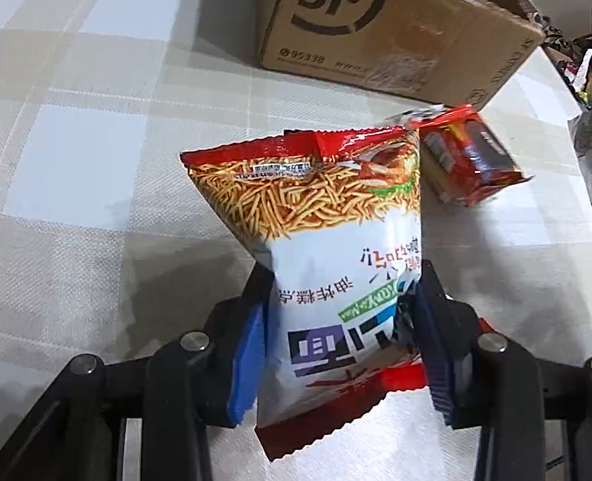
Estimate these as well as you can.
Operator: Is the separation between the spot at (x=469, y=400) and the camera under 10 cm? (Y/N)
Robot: Y.
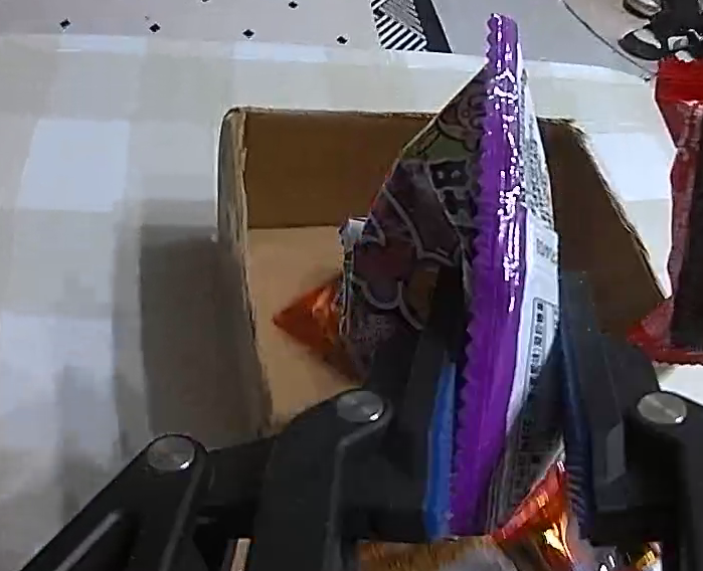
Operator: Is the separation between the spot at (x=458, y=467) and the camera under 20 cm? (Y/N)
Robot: Y.
